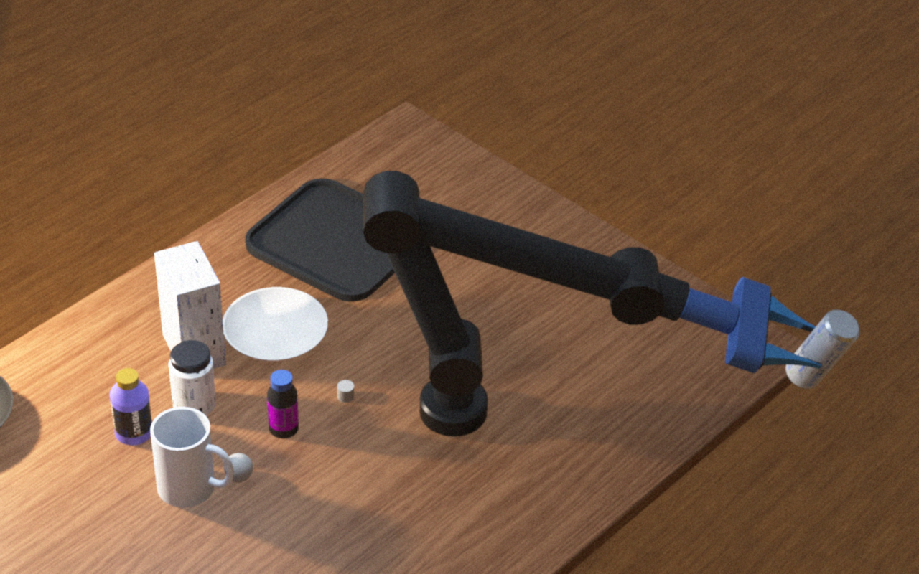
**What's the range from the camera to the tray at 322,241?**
3.09 m

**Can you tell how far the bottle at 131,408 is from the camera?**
2.71 m

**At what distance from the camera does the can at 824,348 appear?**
2.72 m

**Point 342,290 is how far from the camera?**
2.99 m

